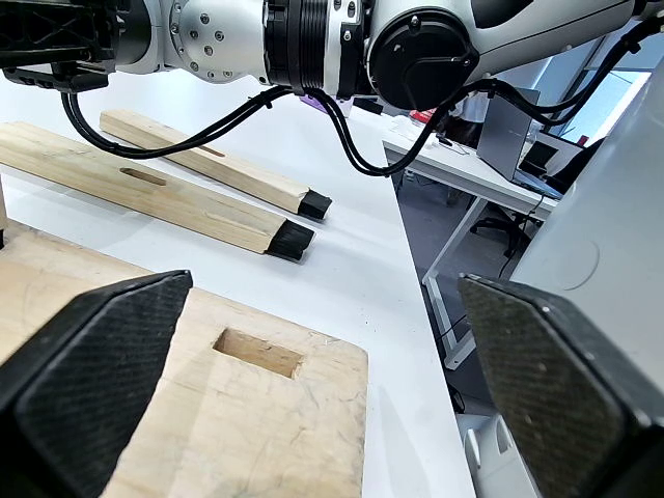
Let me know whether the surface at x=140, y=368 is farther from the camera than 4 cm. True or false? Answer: True.
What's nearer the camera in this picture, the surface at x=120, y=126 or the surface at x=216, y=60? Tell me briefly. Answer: That's the surface at x=216, y=60.
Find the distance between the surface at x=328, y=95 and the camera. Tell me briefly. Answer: Estimated at 25.5 cm.
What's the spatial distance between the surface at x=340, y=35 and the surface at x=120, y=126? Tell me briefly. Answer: Around 23.7 cm.
